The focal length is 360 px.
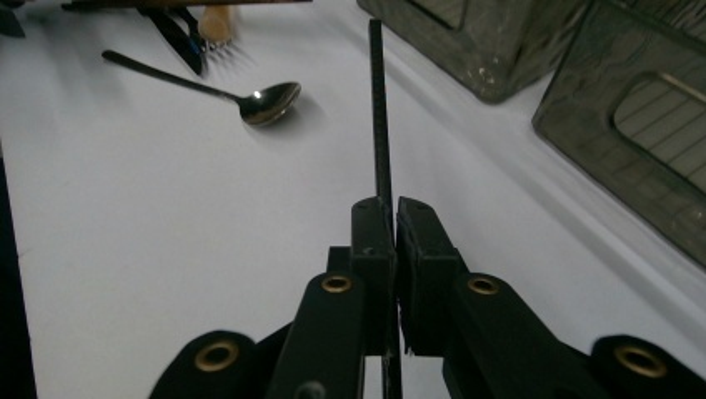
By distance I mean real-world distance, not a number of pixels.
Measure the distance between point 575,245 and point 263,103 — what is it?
18.3 cm

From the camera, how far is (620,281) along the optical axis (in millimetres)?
155

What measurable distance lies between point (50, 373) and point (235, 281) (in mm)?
88

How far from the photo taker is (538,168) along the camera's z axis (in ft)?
0.62

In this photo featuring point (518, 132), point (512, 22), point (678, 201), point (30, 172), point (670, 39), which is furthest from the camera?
point (30, 172)

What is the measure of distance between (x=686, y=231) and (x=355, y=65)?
0.20 metres

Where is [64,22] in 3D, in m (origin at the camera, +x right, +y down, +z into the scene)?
(-0.251, -0.154, 0.313)

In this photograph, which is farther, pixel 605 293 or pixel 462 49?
pixel 462 49

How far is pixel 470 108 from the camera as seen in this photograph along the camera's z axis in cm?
21.4

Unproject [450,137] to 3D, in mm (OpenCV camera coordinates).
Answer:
(55, -35, 205)

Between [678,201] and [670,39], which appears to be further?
[678,201]

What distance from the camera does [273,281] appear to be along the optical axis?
171 mm

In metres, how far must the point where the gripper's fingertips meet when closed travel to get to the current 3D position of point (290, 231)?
0.08

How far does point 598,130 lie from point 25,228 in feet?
0.99

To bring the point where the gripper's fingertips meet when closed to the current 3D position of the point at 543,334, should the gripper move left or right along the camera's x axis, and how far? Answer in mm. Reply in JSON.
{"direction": "right", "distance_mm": 21}

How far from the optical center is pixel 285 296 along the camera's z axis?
0.17 meters

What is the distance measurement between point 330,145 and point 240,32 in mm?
141

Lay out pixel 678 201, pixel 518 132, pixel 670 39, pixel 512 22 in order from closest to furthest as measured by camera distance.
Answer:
pixel 670 39 < pixel 678 201 < pixel 512 22 < pixel 518 132

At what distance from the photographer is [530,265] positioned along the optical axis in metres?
0.16

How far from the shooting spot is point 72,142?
236 millimetres

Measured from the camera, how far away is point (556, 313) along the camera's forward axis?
151 mm

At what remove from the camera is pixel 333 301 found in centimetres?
6.4

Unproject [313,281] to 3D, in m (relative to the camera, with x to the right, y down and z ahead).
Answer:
(-0.008, 0.016, 0.070)

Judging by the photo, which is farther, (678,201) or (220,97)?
(220,97)

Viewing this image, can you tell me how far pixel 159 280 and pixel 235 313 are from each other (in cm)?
4.6

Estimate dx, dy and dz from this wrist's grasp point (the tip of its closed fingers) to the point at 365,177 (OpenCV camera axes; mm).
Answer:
(-2, -19, 85)

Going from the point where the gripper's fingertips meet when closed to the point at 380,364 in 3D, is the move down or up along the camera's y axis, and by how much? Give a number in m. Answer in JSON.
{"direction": "down", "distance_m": 0.058}
